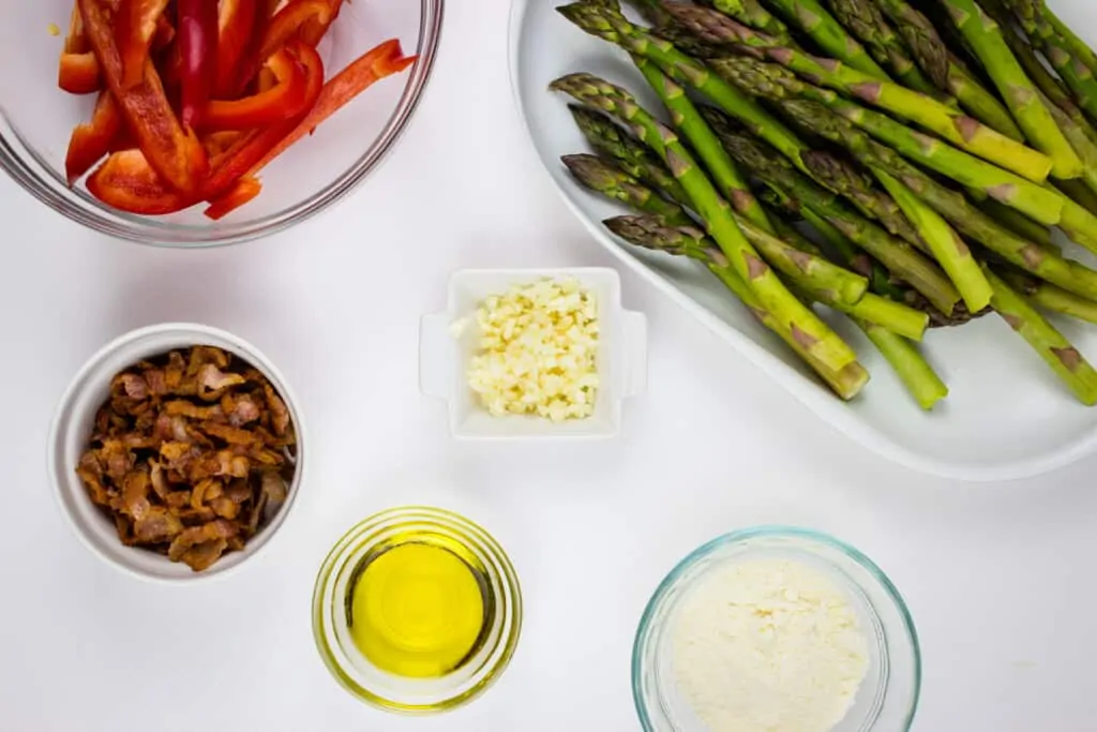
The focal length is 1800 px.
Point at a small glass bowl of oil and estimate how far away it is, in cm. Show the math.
Pixel: (416, 609)
Opposite edges: (313, 629), (519, 592)
Size in pixels = √((519 - 313)² + (629 - 592)²) = 209 px
Actual size ≈ 7.8 cm
Depth = focal length · actual size / size in pixels = 1800 · 7.8 / 209 = 67.2 cm
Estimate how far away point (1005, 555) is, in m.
0.68
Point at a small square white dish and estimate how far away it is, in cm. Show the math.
Pixel: (461, 349)
Opposite edges: (419, 356), (645, 356)
Size in pixels = 645 - 419 = 226 px
Actual size ≈ 8.1 cm
Depth = focal length · actual size / size in pixels = 1800 · 8.1 / 226 = 64.5 cm
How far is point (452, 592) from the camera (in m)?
0.67
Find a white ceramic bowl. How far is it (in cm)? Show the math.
Pixel: (81, 428)
Opposite edges: (123, 568), (174, 323)
Size in pixels = √((174 - 123)² + (568 - 323)²) = 250 px
Actual size ≈ 8.9 cm
Depth = focal length · actual size / size in pixels = 1800 · 8.9 / 250 = 64.1 cm
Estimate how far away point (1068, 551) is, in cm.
67.6
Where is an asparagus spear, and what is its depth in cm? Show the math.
Pixel: (897, 136)
Opposite edges: (716, 60), (1061, 212)
Size in pixels = √((1061 - 716)² + (212 - 60)²) = 377 px
Actual size ≈ 12.8 cm
Depth = focal length · actual size / size in pixels = 1800 · 12.8 / 377 = 61.1 cm
